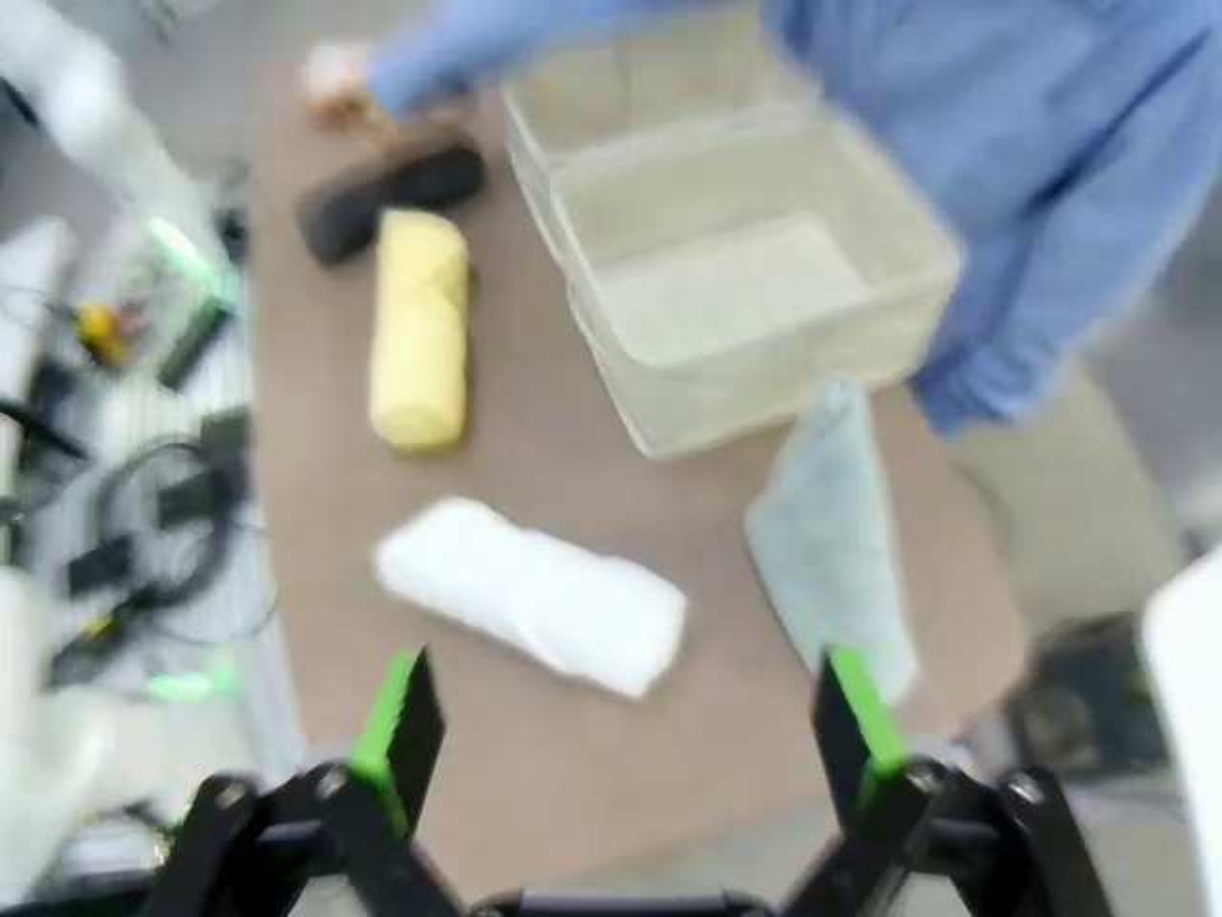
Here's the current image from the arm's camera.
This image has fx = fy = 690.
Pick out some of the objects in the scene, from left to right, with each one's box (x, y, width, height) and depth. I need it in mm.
1. black rolled towel: [298, 143, 189, 123], 649 mm
2. yellow rolled towel: [369, 212, 99, 239], 534 mm
3. white rolled towel: [374, 499, 311, 200], 458 mm
4. clear plastic container: [550, 111, 410, 347], 649 mm
5. light blue cloth: [745, 378, 175, 327], 419 mm

